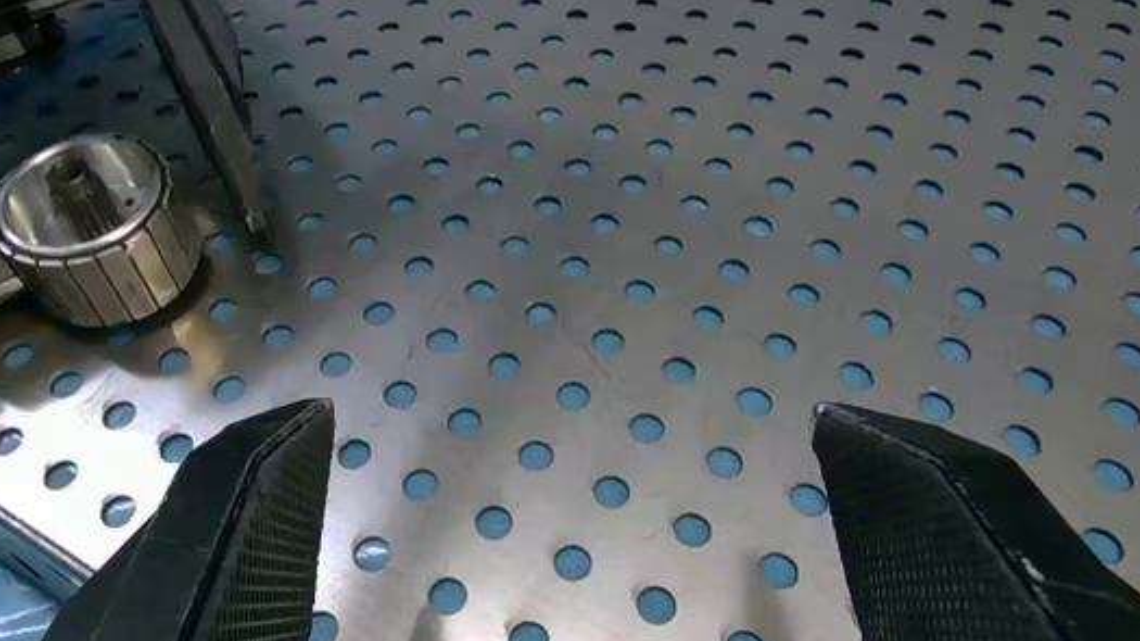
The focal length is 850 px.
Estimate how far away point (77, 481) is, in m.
0.158
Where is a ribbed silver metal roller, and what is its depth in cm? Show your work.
Pixel: (92, 237)
Edge pixels: (56, 143), (130, 320)
Apparent span = sqrt((130 - 56)^2 + (320 - 143)^2) = 192 px
True span: about 4.0 cm
Depth = focal length * true span / apparent span = 850 * 4.0 / 192 = 17.7 cm
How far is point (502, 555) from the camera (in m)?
0.147
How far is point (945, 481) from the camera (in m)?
0.077
